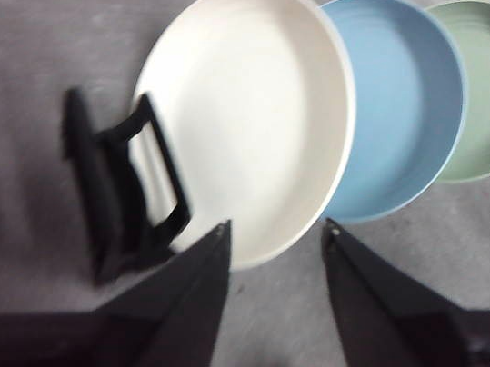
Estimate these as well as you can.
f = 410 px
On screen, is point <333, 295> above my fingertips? No.
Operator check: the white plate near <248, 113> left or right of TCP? Left, no doubt.
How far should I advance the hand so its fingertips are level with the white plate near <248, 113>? Still 19.5 cm.
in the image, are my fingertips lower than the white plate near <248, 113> Yes.
